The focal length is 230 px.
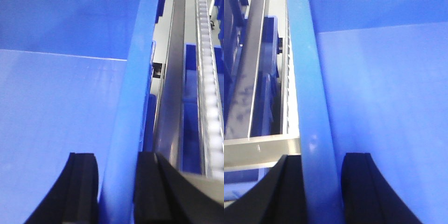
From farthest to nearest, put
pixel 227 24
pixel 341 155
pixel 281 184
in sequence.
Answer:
pixel 227 24
pixel 341 155
pixel 281 184

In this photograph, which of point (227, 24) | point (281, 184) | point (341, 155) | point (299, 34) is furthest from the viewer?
point (227, 24)

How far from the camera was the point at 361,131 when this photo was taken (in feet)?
0.893

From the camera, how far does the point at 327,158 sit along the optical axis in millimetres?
102

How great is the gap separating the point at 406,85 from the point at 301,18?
0.194 m

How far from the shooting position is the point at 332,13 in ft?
1.053

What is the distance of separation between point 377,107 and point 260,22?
365 millimetres

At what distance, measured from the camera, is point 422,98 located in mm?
304

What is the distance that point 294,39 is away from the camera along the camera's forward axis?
5.72 inches

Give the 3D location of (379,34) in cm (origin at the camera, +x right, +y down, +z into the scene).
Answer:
(6.4, -11.5, 34.6)

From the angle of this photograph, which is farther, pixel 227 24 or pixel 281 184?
pixel 227 24

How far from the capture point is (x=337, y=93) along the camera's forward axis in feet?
0.978

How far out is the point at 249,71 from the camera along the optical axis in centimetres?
40.2

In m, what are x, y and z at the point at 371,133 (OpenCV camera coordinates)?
(0.040, 0.025, 0.271)

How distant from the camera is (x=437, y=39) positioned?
0.347 m

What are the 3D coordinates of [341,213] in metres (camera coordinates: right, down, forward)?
(0.002, 0.040, 0.095)

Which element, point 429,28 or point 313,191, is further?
point 429,28

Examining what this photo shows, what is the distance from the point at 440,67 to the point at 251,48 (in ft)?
1.091

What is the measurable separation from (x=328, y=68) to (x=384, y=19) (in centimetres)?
12.0

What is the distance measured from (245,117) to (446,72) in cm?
30.1

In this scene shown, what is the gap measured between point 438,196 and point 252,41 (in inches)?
16.19

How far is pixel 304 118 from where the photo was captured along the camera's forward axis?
4.61 inches
